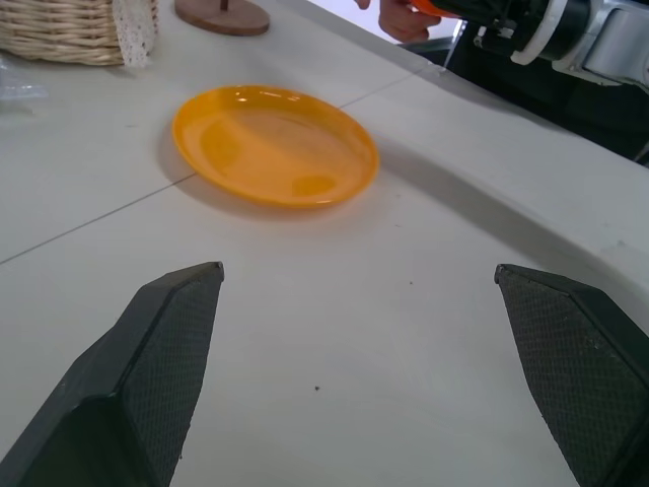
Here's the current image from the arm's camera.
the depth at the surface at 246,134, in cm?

I'd say 39.1cm.

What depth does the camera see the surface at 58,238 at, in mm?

The depth is 260mm.

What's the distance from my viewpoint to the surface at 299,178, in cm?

Approximately 36.3cm.

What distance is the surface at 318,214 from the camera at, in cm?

Roughly 34.1cm from the viewpoint.

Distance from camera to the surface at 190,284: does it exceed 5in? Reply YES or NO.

NO

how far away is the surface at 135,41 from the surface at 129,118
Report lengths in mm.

The distance is about 94mm.

